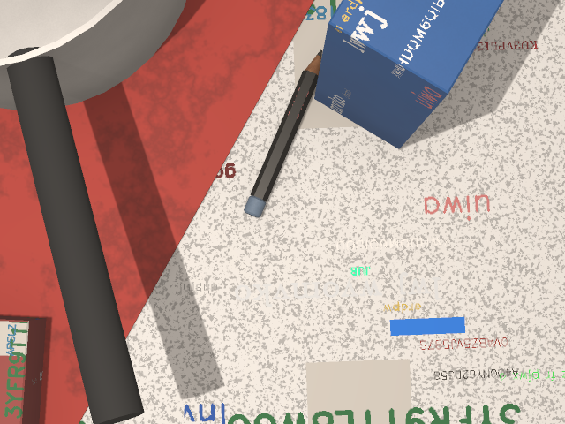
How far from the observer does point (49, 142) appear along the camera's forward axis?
414mm

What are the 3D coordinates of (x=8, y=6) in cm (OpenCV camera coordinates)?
(-15.8, -11.8, 53.9)

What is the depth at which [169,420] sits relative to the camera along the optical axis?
0.528m

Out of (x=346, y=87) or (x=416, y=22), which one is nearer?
(x=416, y=22)

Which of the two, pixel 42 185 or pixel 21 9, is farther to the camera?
pixel 21 9

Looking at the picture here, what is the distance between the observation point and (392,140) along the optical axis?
1.731 ft

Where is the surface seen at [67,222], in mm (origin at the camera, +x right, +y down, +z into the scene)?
(-93, 4, 404)

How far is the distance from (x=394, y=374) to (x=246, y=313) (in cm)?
9.0

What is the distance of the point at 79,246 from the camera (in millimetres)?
402

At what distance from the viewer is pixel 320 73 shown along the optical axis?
47.4 centimetres

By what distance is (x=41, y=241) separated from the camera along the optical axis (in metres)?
0.533

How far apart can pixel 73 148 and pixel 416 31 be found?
0.525 ft

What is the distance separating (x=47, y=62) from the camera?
42.9 centimetres

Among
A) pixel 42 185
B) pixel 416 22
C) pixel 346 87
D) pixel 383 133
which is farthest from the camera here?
pixel 383 133

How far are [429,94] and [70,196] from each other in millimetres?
162

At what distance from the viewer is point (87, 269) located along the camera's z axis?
399mm

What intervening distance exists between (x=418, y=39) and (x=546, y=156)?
0.189 m
